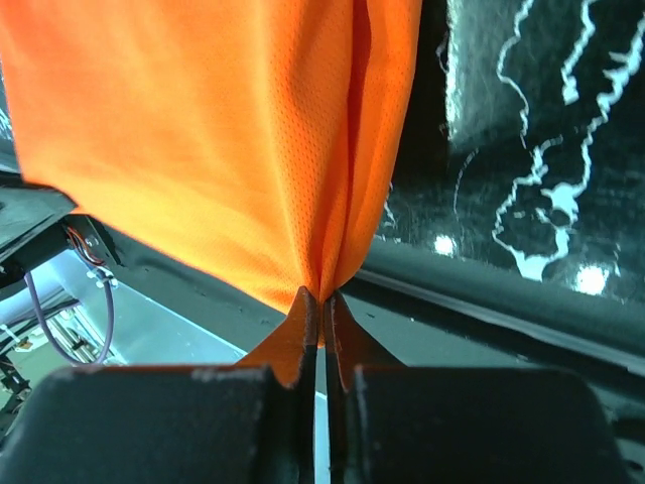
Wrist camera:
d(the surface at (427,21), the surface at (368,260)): 105 mm
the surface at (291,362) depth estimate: 81 mm
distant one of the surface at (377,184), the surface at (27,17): The surface at (27,17)
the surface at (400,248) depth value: 170 mm
